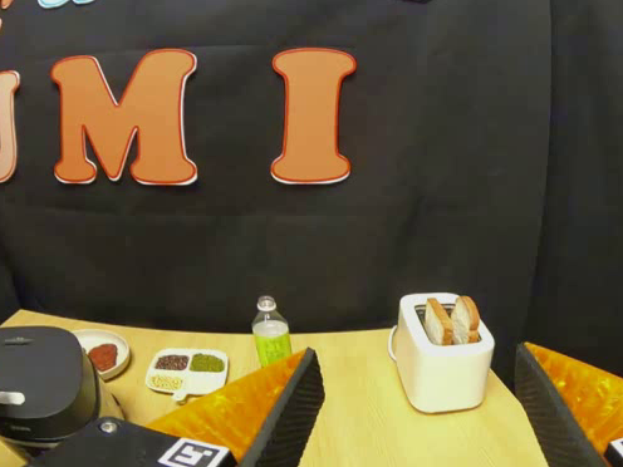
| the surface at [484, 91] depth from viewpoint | 77 cm |
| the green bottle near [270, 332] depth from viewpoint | 66 cm |
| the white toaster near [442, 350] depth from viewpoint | 52 cm |
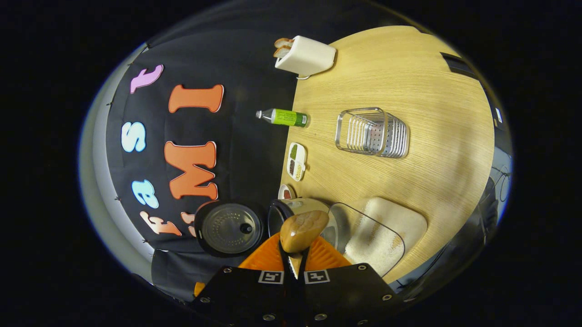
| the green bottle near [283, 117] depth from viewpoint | 50 cm |
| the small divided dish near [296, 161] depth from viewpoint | 64 cm |
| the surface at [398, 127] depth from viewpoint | 19 cm |
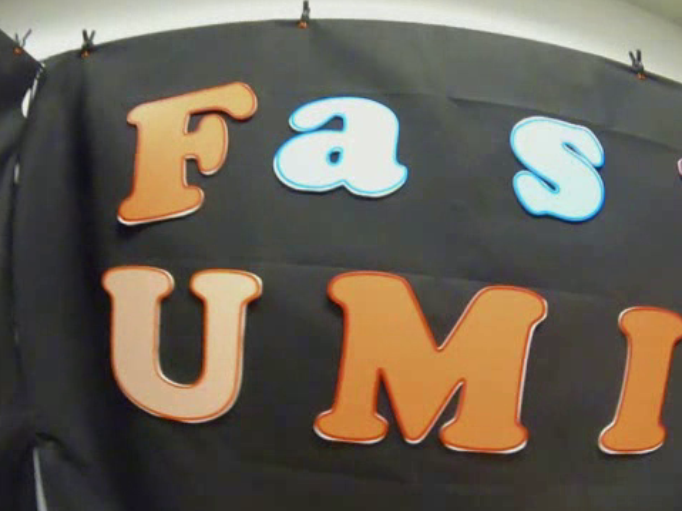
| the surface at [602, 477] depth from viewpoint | 66 cm |
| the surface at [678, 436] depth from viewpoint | 66 cm |
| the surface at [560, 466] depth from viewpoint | 67 cm |
